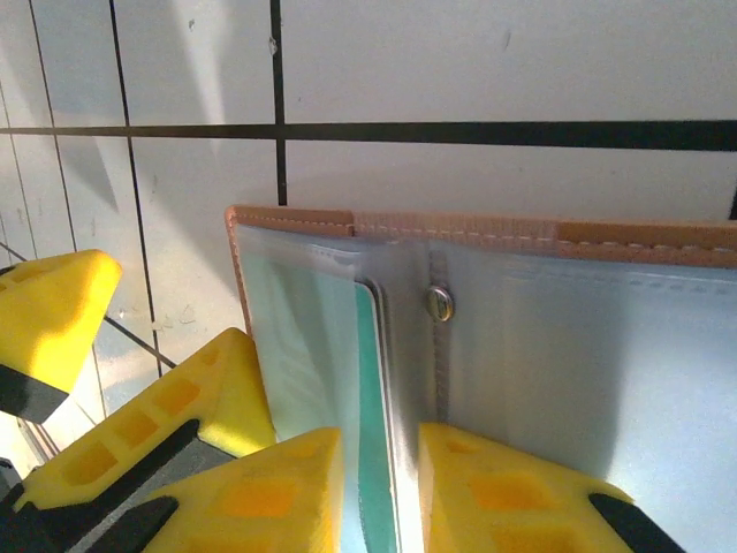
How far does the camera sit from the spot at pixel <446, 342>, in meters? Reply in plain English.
The distance from the camera to the spot at pixel <446, 342> is 0.091m.
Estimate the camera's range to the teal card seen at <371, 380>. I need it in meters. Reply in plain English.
The range from the camera to the teal card seen at <371, 380> is 0.091m.
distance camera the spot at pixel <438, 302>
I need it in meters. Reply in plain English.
In this image, the depth of the spot at pixel <438, 302> is roughly 0.090m.
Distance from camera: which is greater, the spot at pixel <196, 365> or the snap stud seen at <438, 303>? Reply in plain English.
Of the two, the spot at pixel <196, 365> and the snap stud seen at <438, 303>, the farther is the spot at pixel <196, 365>.
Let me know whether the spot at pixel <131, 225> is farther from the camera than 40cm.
No
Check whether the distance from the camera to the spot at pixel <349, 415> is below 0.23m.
Yes
